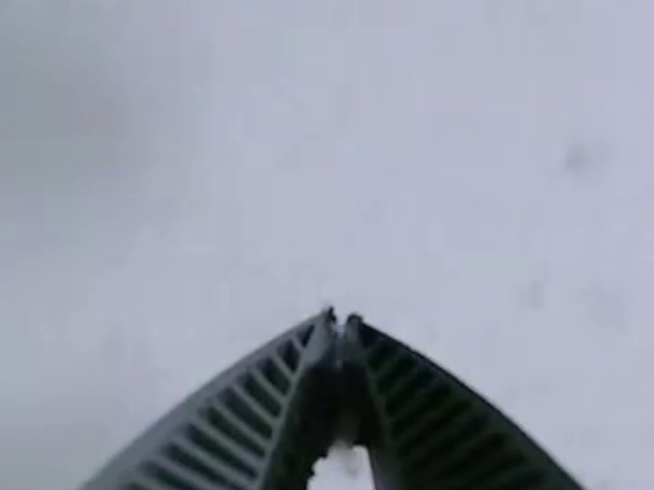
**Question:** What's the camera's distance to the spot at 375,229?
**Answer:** About 18.7 centimetres from the camera.

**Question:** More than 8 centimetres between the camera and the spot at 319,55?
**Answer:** Yes.

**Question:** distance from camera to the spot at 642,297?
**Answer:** Around 19.1 centimetres.

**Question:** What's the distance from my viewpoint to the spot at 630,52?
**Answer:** It's about 17.8 centimetres away.

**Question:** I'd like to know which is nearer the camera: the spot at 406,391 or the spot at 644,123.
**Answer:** I'd say the spot at 406,391.

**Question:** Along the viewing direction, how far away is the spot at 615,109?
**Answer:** Close to 18.1 centimetres.

